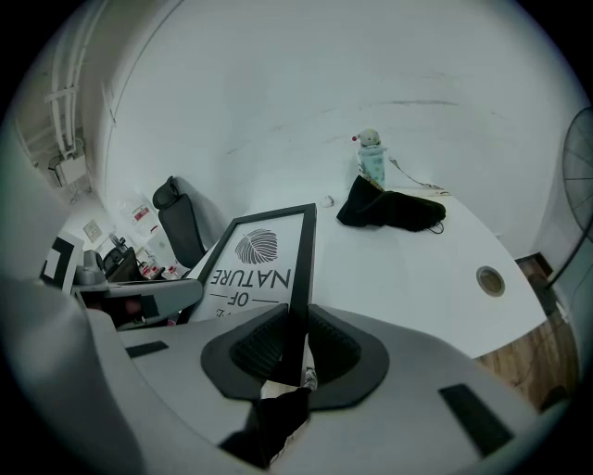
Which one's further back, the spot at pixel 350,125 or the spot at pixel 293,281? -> the spot at pixel 350,125
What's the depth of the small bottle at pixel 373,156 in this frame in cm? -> approximately 37.0 cm
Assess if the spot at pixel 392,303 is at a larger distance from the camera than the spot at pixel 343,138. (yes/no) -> no
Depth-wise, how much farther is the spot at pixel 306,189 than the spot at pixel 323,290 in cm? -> approximately 38.6 cm
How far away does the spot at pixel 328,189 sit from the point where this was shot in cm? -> approximately 60.3 cm
